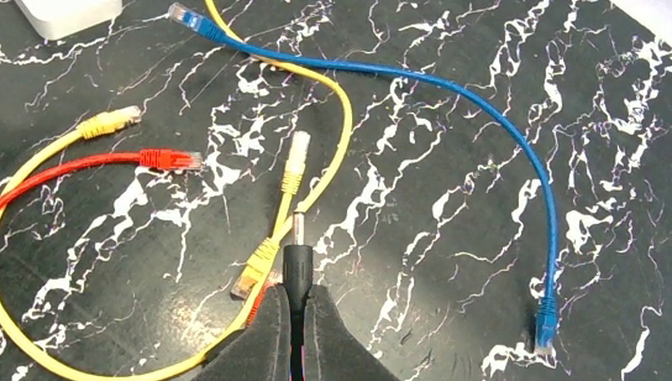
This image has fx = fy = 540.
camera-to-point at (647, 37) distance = 61.5 cm
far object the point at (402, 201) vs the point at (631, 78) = The point at (631, 78)
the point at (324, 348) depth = 9.6 cm
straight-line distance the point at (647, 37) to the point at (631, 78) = 7.3 cm
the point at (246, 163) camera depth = 40.4 cm
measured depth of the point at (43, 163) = 35.9 cm
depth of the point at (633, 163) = 52.6 cm
